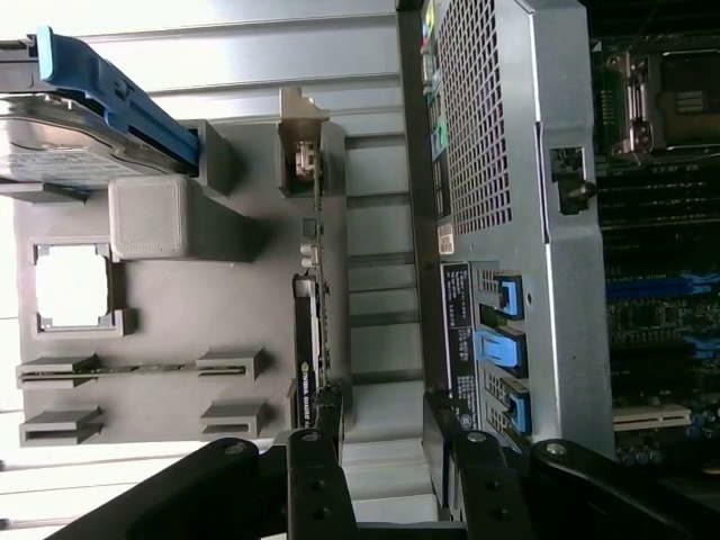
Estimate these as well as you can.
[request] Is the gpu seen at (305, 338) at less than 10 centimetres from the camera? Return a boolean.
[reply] false
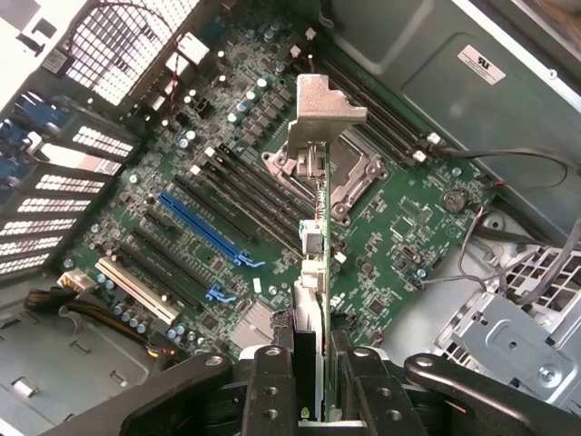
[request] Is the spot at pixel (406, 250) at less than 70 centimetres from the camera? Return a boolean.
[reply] true
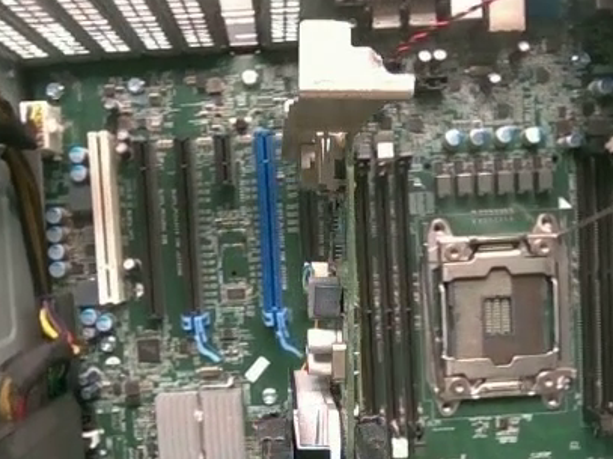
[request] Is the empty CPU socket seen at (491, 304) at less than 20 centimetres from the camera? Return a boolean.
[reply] false
